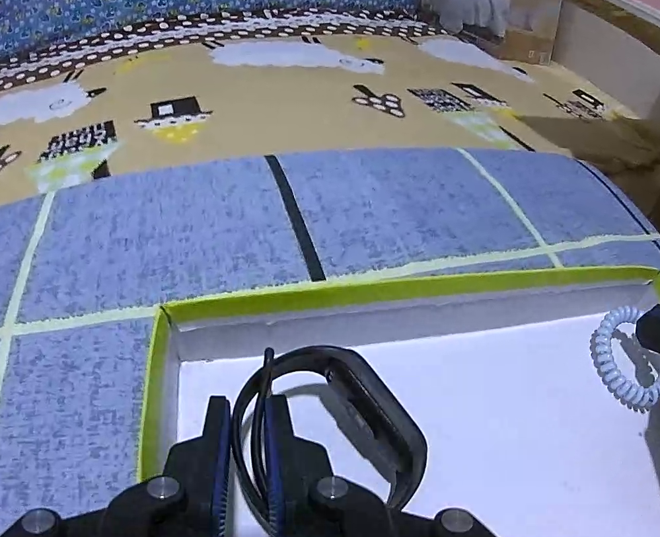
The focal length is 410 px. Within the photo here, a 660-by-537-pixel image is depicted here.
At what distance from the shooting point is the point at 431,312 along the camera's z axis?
0.166m

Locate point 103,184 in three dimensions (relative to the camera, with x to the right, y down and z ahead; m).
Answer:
(-0.149, -0.060, 0.240)

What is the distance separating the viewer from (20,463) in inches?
4.22

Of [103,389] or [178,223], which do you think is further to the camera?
[178,223]

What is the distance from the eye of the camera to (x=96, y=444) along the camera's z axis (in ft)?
0.398

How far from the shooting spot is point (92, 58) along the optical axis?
2.437 feet

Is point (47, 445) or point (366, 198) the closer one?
point (47, 445)

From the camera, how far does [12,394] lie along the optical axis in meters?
0.127

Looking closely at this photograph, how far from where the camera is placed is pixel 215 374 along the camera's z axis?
150 millimetres

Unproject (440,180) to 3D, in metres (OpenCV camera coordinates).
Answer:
(0.078, -0.061, 0.272)

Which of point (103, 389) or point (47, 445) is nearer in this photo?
point (47, 445)

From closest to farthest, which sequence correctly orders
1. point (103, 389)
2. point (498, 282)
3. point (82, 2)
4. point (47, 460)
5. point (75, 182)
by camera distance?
point (47, 460)
point (103, 389)
point (498, 282)
point (75, 182)
point (82, 2)

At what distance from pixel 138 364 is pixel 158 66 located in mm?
721

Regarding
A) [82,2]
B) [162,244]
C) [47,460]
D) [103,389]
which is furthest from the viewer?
[82,2]

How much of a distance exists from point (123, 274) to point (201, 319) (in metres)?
0.073

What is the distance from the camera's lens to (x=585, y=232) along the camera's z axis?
0.259 m

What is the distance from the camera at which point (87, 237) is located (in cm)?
20.1

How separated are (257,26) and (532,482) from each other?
3.679ft

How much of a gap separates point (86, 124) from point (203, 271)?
43.9 cm

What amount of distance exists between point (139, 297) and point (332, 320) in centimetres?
9.2

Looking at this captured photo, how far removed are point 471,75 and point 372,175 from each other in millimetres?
700

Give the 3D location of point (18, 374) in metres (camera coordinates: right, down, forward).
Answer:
(-0.133, 0.045, 0.134)

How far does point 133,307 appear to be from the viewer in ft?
0.560
